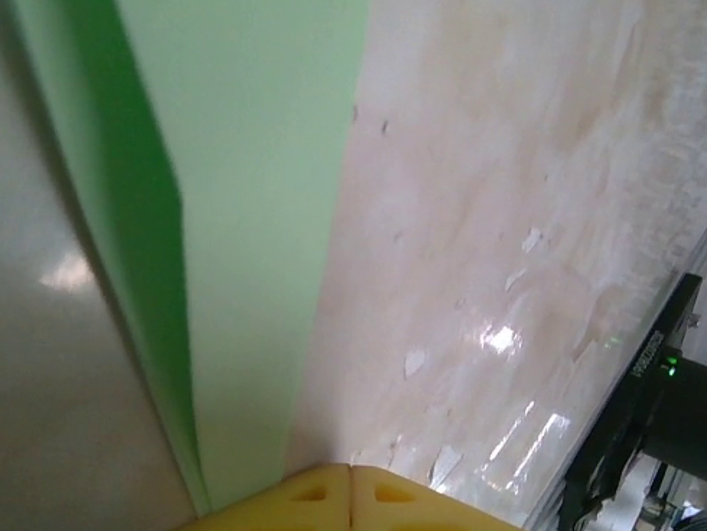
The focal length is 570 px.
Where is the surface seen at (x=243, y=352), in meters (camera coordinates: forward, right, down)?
(0.068, -0.013, 0.010)

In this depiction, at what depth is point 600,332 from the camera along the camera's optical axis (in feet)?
0.73

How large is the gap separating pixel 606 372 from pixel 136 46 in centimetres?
26.6

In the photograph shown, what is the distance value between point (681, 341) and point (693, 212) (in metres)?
0.12

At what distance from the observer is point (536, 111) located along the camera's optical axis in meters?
0.11

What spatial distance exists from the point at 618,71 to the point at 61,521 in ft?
0.49

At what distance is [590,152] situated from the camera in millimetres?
146

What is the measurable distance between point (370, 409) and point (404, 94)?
0.05 metres

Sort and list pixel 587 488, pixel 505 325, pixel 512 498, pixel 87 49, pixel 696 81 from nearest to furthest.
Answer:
pixel 87 49 < pixel 505 325 < pixel 512 498 < pixel 696 81 < pixel 587 488

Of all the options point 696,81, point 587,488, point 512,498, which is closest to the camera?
point 512,498

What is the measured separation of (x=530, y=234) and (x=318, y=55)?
0.08 meters

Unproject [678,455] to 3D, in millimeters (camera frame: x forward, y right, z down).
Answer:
(308, 179, 104)

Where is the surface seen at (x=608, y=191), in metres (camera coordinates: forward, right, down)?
(0.171, 0.076, -0.022)

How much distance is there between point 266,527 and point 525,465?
150 mm

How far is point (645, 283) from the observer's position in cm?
27.1

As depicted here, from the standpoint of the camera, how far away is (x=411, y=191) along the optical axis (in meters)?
0.09

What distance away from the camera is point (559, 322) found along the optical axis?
17.2cm

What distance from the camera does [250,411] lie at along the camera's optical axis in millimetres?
72

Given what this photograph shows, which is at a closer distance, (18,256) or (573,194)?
(18,256)

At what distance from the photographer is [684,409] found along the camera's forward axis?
1.001ft

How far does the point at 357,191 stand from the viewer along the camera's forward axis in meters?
0.08

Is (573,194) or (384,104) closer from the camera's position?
(384,104)

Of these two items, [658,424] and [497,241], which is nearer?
[497,241]
